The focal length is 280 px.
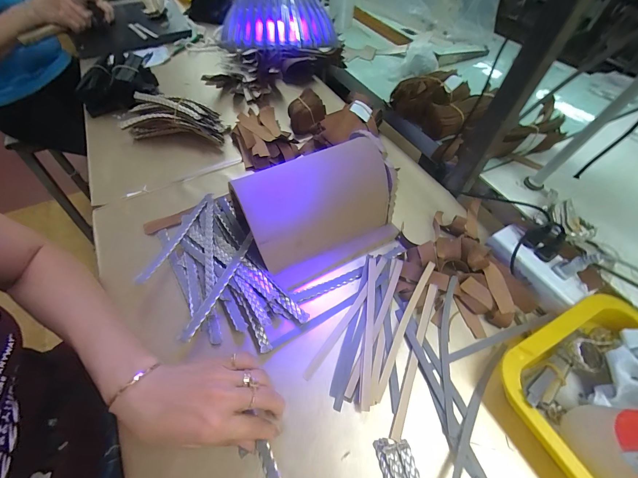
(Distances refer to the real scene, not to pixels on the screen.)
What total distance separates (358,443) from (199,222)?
1.136 ft

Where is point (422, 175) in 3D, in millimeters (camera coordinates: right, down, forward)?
(189, -116, 503)

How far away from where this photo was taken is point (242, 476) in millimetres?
255

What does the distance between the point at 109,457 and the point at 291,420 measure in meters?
0.208

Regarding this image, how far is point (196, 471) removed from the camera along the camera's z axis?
0.253 metres

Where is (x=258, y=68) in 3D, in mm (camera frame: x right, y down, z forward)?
(-134, -377, 610)

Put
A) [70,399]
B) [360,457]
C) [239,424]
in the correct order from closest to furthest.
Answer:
[239,424], [360,457], [70,399]

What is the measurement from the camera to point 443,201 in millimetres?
456

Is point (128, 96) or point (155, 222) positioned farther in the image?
point (128, 96)

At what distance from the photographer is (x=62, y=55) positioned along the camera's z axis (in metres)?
0.850

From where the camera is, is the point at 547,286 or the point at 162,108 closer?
the point at 547,286

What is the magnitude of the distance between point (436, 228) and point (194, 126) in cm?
45.9

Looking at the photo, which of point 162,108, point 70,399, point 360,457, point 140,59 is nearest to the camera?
point 360,457

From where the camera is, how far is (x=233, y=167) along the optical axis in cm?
49.1

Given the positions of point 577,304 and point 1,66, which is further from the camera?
point 1,66

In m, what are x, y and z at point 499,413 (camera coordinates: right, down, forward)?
(0.189, 0.183, 0.290)

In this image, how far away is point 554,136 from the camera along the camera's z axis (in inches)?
17.68

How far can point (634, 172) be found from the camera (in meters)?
0.451

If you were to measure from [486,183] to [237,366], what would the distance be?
43.5 centimetres

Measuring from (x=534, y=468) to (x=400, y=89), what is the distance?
1.809 ft

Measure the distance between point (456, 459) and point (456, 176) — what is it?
373mm

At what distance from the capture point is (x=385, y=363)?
309 mm

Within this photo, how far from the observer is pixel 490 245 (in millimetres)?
383
